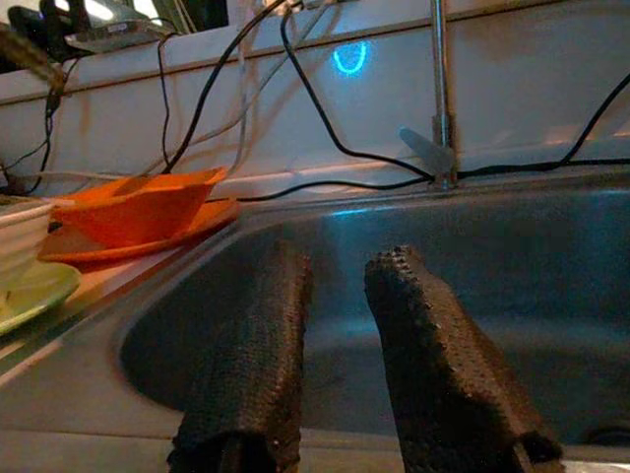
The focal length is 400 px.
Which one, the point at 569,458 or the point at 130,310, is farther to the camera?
the point at 130,310

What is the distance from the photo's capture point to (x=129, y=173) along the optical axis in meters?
0.598

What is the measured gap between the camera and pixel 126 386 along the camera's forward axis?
0.561 feet

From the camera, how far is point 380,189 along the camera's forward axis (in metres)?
0.517

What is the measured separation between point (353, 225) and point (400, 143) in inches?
5.21

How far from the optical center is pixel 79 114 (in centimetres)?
59.5

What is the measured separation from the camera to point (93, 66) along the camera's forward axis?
55.5 centimetres

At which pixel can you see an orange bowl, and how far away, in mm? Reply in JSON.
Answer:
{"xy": [139, 206], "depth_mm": 348}

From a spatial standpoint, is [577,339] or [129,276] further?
[577,339]

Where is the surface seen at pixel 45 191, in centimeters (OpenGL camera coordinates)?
(-44.1, 6.3, -63.5)

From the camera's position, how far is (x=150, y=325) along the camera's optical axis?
25.4 centimetres

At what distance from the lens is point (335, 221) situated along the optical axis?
46.3 centimetres

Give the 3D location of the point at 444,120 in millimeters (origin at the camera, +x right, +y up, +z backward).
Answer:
(148, 125, -444)

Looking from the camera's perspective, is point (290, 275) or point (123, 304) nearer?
point (290, 275)

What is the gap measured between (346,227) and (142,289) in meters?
0.246

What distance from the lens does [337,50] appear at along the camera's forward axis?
489 mm

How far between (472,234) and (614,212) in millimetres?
134

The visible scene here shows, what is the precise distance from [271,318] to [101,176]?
63.0 centimetres
